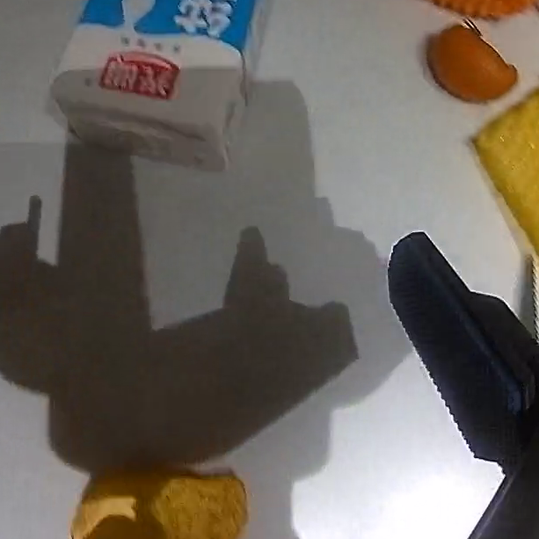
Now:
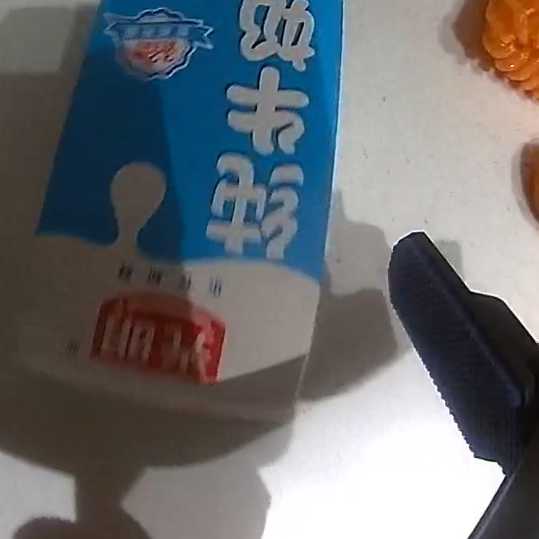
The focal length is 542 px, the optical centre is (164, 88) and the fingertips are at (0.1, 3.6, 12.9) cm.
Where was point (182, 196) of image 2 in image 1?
[163, 5]
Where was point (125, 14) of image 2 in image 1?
out of view
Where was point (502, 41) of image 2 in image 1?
out of view
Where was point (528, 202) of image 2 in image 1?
[430, 70]
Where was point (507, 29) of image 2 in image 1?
out of view
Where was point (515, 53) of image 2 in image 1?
out of view
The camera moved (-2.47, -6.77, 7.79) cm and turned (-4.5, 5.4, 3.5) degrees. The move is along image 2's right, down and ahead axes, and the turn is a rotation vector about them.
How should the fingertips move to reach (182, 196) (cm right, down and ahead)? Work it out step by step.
In image 1: (163, 5)
Lens distortion: small
With the camera's turn undone = (163, 5) rotated by (4.5, -5.4, -3.5) degrees = (105, -38)
Disparity in y = -38 - 196 = -234 px
Pixels from centre = -38 - 88 = -126 px
Depth = (focal length · move down - pixels from centre · move ahead) / disparity = (542 · (-6.77) - (-126) · 7.79) / (-234) = (-3669.34 - (-981.54)) / (-234) = -2687.8 / (-234) = 11.5 cm
Right of the camera = (x - centre x) · depth / focal length = (182 - 164) · 11.5 / 542 = 0.4 cm
Down from the camera = (y - centre y) · depth / focal length = (196 - 88) · 11.5 / 542 = 2.3 cm
From the fingertips = (right, down, depth) - fingertips = (0.4, 2.3, 11.5) - (0.1, 3.6, 12.9) = (0.3, -1.3, -1.4) cm
If I closed now, would that point be between the fingertips? maybe
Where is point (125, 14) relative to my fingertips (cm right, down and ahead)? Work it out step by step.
In image 1: out of view, so can't triangulate
Estimated depth ≈ 13.5 cm
Right of the camera = (x - centre x) · depth / focal length = (125 - 164) · 13.5 / 542 = -1.0 cm
Down from the camera = (y - centre y) · depth / focal length = (14 - 88) · 13.5 / 542 = -1.8 cm
From the fingertips = (right, down, depth) - fingertips = (-1.0, -1.8, 13.5) - (0.1, 3.6, 12.9) = (-1.1, -5.4, 0.6) cm
If I closed now, would that point be between the fingertips? no
